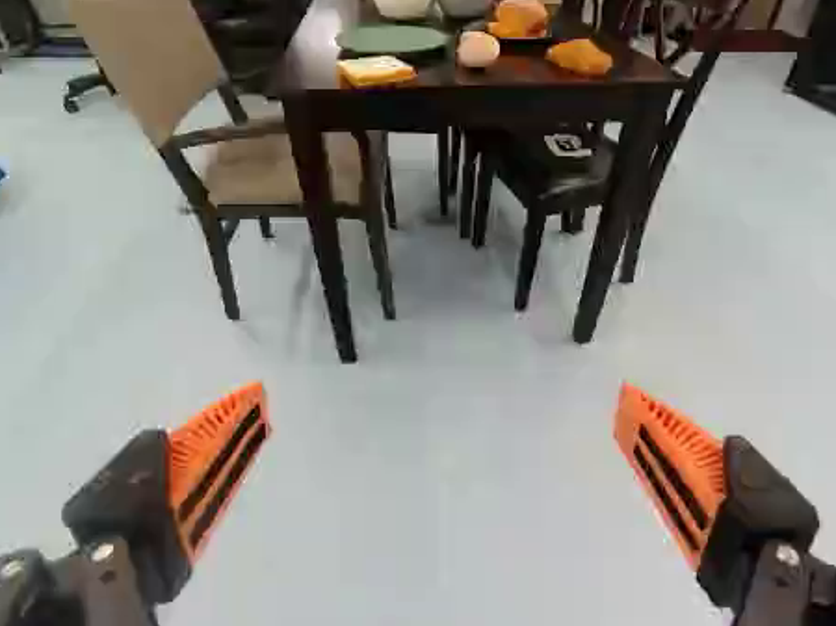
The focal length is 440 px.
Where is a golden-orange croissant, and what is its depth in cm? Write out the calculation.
Pixel: (582, 60)
Endpoints: (545, 57), (612, 57)
Size in the image = 612 - 545 = 67 px
Physical size: about 12.9 cm
Distance from the camera = focal length * physical size / size in the image = 440 * 12.9 / 67 = 84.7 cm
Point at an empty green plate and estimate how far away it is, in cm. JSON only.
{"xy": [391, 39], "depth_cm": 97.3}
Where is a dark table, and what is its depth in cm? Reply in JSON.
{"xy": [482, 88], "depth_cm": 78.8}
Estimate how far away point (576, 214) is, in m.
1.685
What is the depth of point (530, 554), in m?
0.892
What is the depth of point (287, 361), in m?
1.232
